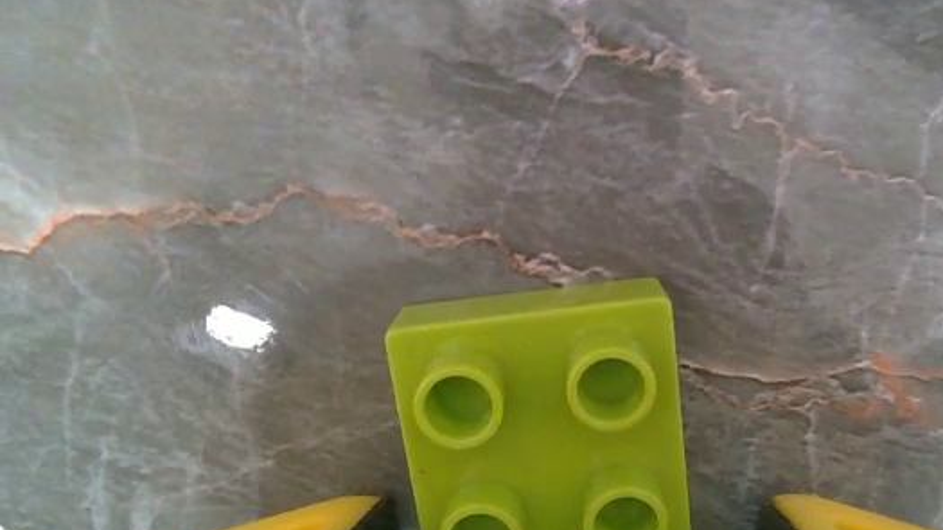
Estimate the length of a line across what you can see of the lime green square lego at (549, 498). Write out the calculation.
Actual size ~ 3.1 cm
Edge pixels: (418, 510), (686, 486)
Apparent size = sqrt((686 - 418)**2 + (510 - 486)**2) = 269 px
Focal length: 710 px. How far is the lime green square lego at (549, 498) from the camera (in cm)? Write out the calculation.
Distance = focal length * actual size / apparent size = 710 * 3.1 / 269 = 8.2 cm
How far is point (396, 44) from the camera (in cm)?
7.9
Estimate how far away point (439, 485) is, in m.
0.08
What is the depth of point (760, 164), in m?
0.08
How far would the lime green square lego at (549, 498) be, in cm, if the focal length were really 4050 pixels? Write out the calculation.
Distance = focal length * actual size / apparent size = 4050 * 3.1 / 269 = 46.7 cm
